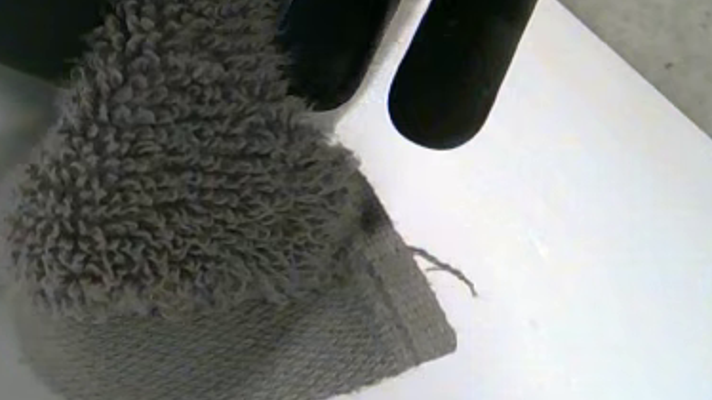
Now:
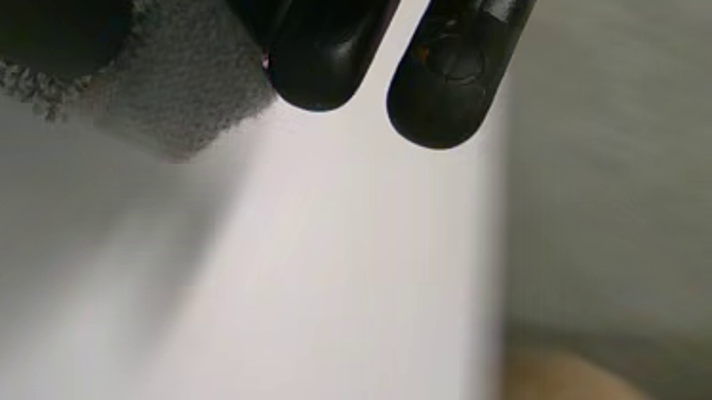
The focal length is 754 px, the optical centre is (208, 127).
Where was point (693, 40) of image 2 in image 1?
out of view
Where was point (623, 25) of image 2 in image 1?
out of view
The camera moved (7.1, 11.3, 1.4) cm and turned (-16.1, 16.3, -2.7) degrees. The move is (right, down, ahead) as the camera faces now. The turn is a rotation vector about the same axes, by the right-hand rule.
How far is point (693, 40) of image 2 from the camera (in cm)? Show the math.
Same point in image 1: out of view, so can't triangulate
Depth ~ 60.3 cm
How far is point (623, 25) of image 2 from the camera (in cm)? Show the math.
Same point in image 1: out of view, so can't triangulate
Depth ~ 61.9 cm
